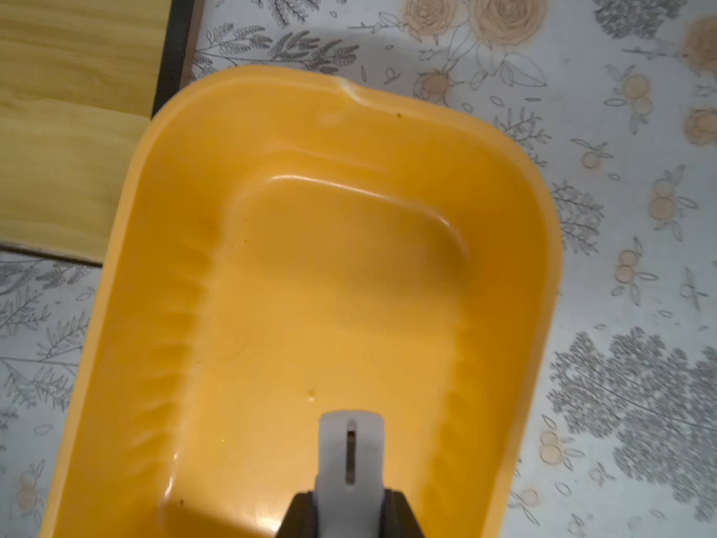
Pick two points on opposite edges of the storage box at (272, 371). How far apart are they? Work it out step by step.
Actual span ≈ 16.6 cm
Edges: (90, 327), (524, 432)
Apparent span = √((524 - 90)² + (432 - 327)²) = 447 px
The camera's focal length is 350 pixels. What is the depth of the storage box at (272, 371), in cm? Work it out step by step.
Depth = focal length × actual span / apparent span = 350 × 16.6 / 447 = 13.0 cm
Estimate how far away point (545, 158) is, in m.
0.187
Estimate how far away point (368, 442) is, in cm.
8.7
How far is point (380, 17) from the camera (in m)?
0.194
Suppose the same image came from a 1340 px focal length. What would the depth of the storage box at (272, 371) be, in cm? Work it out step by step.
Depth = focal length × actual span / apparent span = 1340 × 16.6 / 447 = 49.8 cm
